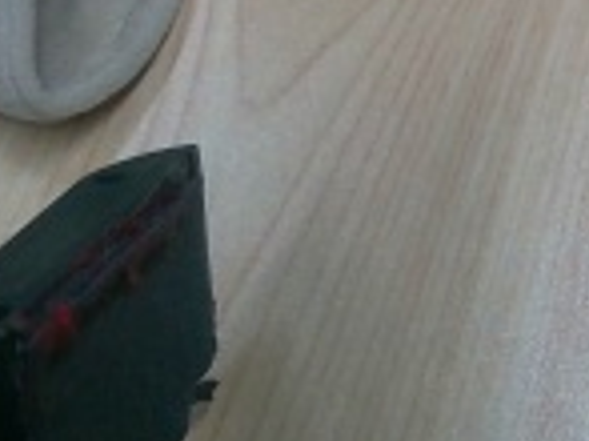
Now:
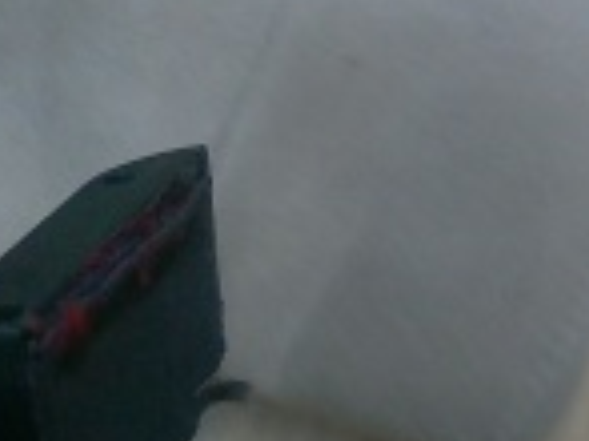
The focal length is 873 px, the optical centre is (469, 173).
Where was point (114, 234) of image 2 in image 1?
on the gripper
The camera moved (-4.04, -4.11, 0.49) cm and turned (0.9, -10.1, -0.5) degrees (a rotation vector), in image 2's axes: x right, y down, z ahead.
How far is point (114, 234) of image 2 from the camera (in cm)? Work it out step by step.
In image 1: it moves with the camera, so can't triangulate
Estimated depth ≈ 7.5 cm
